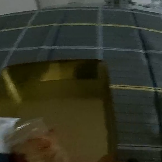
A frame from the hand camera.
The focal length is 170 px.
Which of the plaid tablecloth at (146, 53) or the point at (41, 28) is the shorter distance from the camera?
Answer: The plaid tablecloth at (146, 53).
Out of the point at (0, 80) and the point at (39, 38), which one is the farther away?
Answer: The point at (39, 38).
the point at (40, 36) or the point at (140, 98) nearer to camera
Answer: The point at (140, 98).
Check whether the distance from the camera to the point at (64, 93) is below 0.1 metres. Write 1 for yes and 0 for no.
Answer: 0
Not the pixel distance, the real one: how far is the point at (39, 38) from the plaid tablecloth at (146, 53)? Roughly is fine.
Answer: 0.26 metres.
Give me the direct distance from the point at (40, 36) to the point at (23, 55). Roughly is fine.
Answer: 0.08 metres.
Find the depth of the point at (23, 55). Roughly is fine.
Answer: 0.38 metres.
